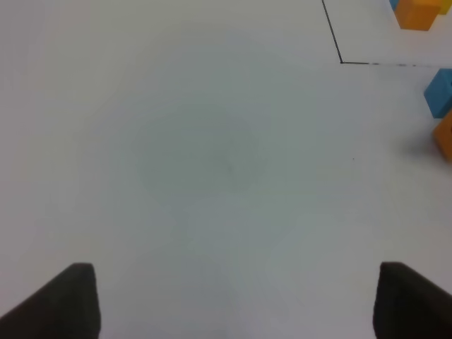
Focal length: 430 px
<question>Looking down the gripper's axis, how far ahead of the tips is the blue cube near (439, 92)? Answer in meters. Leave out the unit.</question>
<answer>0.37</answer>
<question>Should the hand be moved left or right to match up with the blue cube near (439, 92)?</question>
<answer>right</answer>
